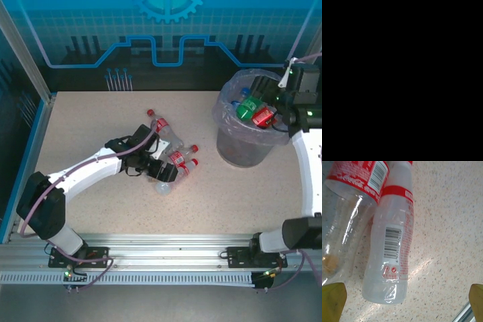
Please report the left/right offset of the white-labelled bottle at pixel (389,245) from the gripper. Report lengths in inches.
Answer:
0.8 in left
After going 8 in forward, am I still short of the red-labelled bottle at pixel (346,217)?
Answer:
no
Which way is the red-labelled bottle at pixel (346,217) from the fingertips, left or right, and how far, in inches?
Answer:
3.4 in left
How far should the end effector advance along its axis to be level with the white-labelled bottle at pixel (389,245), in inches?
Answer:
roughly 2.8 in
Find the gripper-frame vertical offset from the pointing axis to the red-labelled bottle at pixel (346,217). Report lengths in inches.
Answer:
0.7 in up
